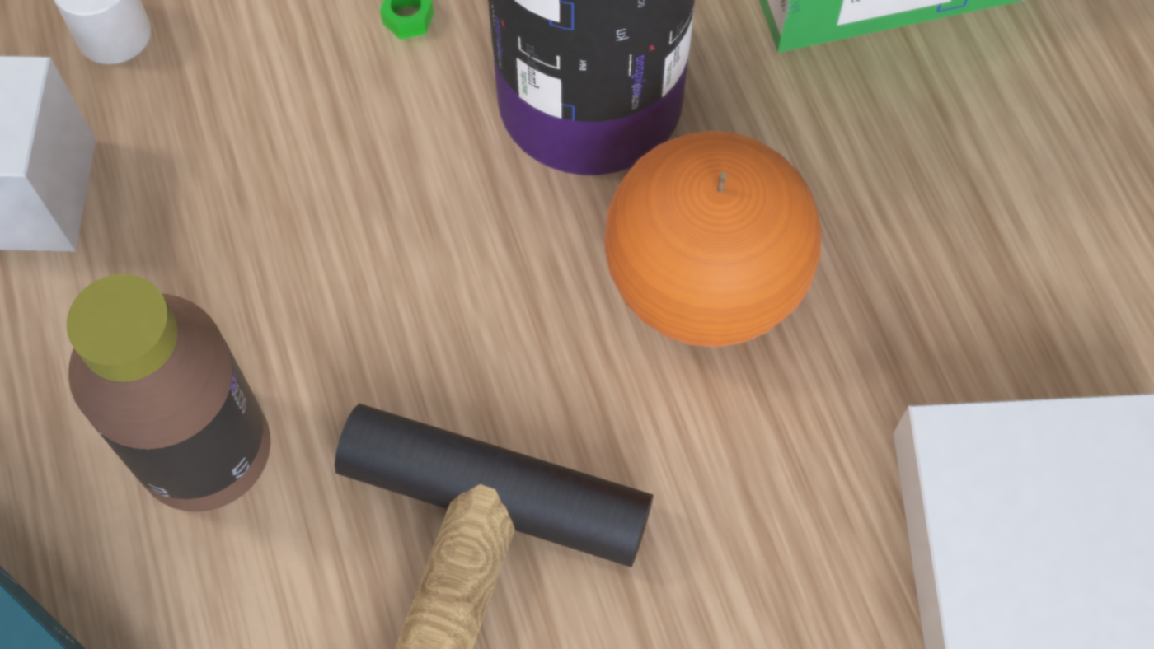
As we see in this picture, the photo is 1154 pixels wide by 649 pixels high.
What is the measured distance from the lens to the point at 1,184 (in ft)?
1.78

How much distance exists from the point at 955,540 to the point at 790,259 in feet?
0.36

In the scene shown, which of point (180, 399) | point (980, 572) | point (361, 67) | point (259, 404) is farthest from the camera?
point (361, 67)

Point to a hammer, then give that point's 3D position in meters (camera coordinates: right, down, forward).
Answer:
(482, 513), at (-0.032, 0.065, 0.519)

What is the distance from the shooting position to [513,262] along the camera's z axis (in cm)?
58.7

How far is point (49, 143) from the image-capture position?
0.56 meters

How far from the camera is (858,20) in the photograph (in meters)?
0.62

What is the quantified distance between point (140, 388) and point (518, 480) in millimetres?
133

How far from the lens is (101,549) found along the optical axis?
21.28 inches

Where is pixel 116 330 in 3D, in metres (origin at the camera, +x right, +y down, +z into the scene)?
(-0.137, 0.002, 0.452)

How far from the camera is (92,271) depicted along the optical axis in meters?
0.59

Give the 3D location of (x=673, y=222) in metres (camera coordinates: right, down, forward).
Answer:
(0.033, -0.035, 0.517)

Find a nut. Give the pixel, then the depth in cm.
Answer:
(407, 23), 62.1 cm

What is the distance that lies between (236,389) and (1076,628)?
28.8 centimetres

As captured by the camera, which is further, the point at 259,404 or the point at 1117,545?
the point at 259,404

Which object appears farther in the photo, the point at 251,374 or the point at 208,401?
the point at 251,374

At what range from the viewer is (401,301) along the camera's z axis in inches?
22.86

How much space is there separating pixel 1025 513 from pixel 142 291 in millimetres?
299

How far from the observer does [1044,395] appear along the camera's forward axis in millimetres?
564
